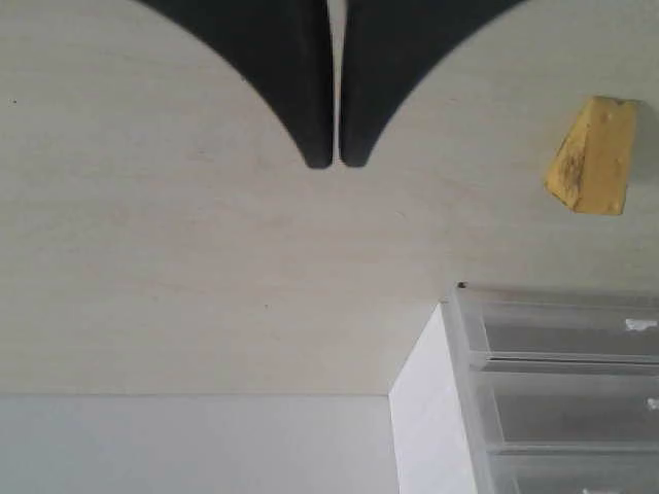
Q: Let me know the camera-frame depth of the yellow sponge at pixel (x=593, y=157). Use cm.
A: 31.9 cm
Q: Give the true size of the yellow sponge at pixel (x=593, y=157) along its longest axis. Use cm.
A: 7.2 cm
